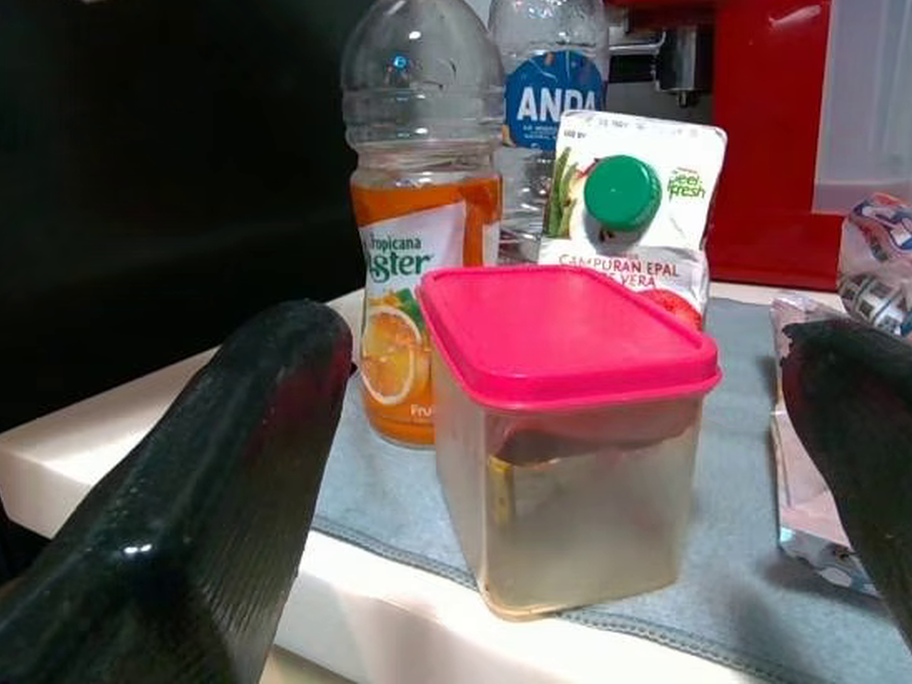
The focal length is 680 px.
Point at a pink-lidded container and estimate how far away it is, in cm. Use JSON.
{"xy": [570, 385], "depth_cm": 15.9}
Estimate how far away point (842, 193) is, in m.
0.428
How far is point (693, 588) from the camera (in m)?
0.178
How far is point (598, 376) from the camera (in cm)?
16.1
